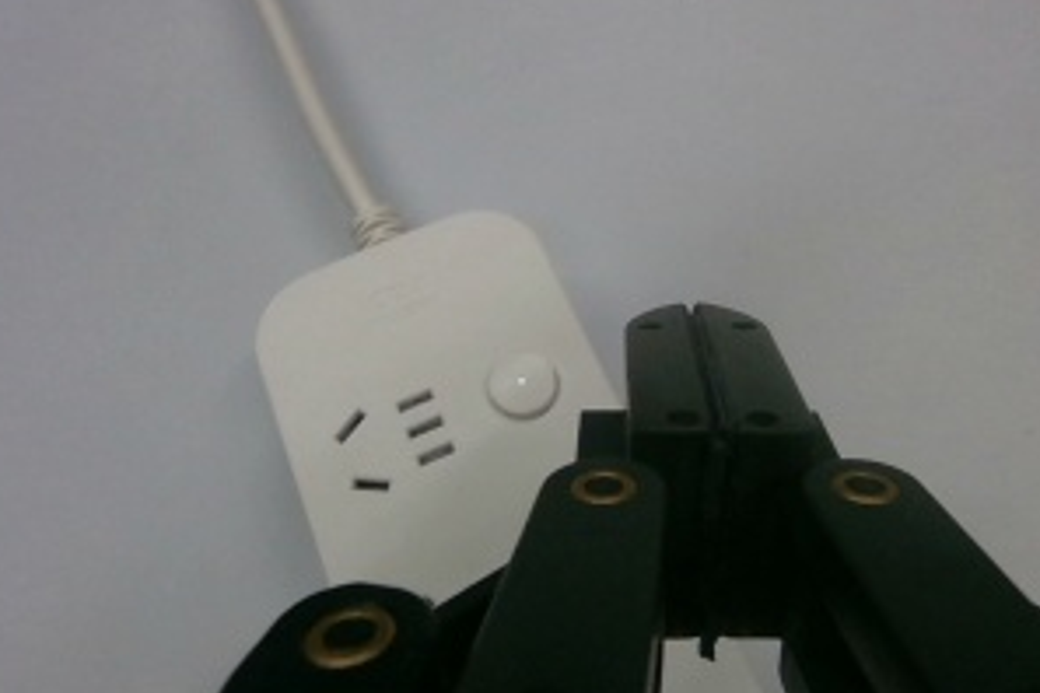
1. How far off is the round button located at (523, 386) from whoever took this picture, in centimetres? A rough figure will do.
16 centimetres
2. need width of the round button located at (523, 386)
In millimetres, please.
15 millimetres
